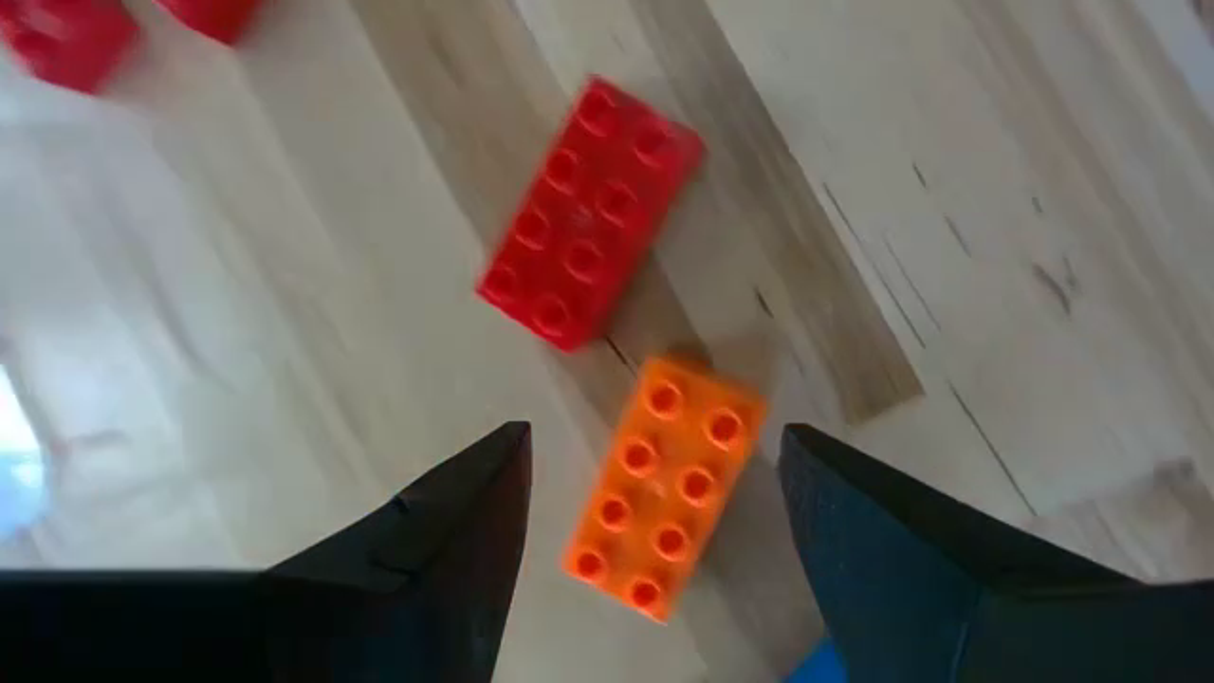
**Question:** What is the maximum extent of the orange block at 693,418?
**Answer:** approximately 0.063m

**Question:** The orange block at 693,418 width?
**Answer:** approximately 0.032m

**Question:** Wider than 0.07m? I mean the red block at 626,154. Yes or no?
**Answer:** no

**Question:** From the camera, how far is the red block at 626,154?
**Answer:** approximately 0.150m

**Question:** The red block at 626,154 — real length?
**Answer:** approximately 0.063m

